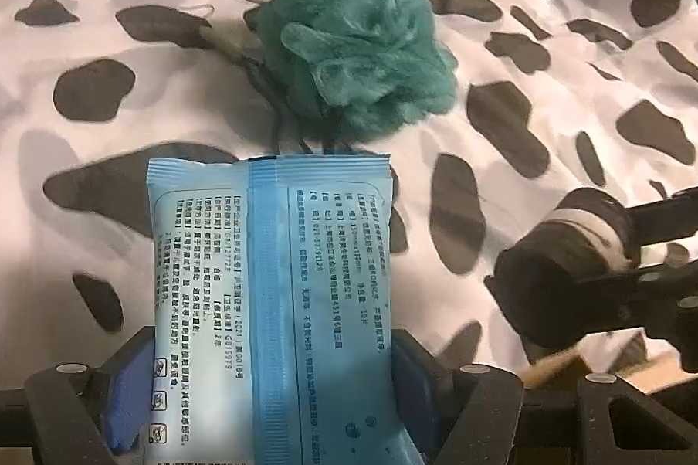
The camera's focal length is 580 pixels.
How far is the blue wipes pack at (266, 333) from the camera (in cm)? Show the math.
Actual size: about 5.8 cm
Opposite edges: (155, 331), (391, 336)
Size in the image = sqrt((391 - 155)^2 + (336 - 331)^2) = 236 px
Distance = focal length * actual size / size in the image = 580 * 5.8 / 236 = 14.3 cm
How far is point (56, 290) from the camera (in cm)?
24.3
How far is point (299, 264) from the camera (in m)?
0.149
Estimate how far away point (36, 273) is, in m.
0.245
